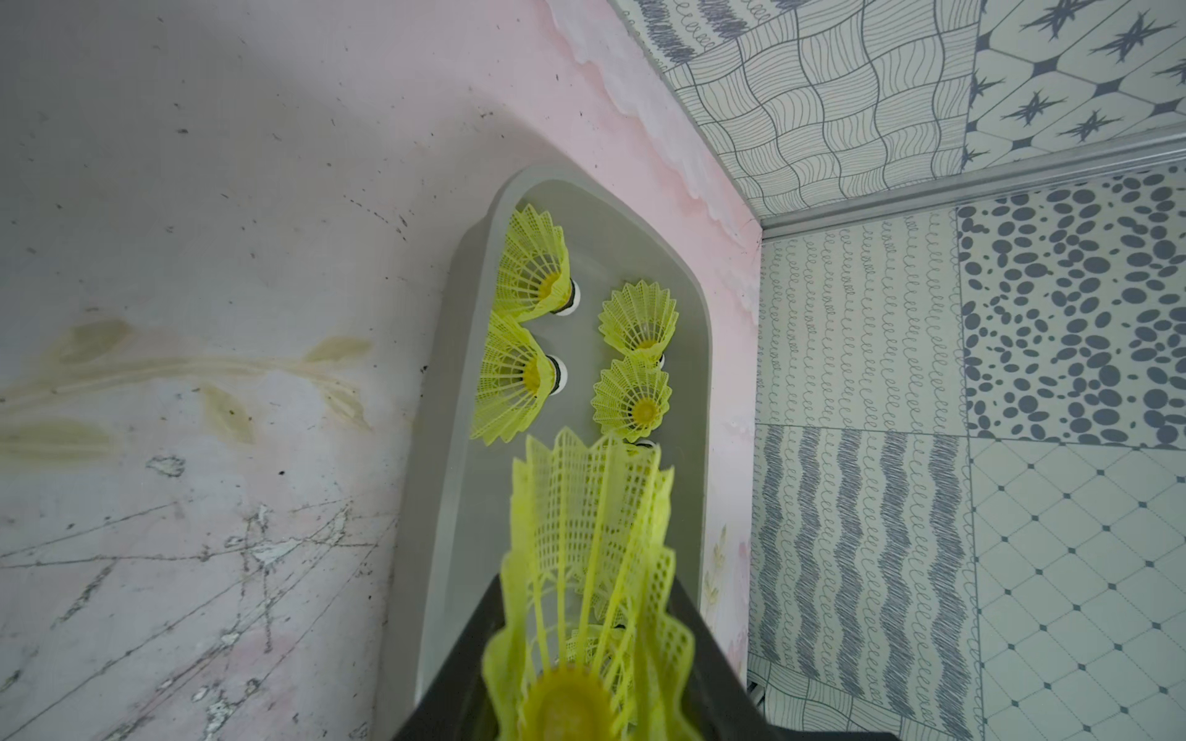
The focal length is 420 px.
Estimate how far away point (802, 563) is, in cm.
66.2
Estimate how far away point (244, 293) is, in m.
0.167
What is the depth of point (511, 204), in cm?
19.4
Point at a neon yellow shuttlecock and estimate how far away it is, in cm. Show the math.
Pixel: (640, 315)
Edges: (602, 308), (675, 328)
Size in the image = √((675 - 602)² + (328 - 308)²) = 76 px
Physical size ≈ 6.3 cm
Depth = focal length × physical size / size in the image = 420 × 6.3 / 76 = 34.8 cm
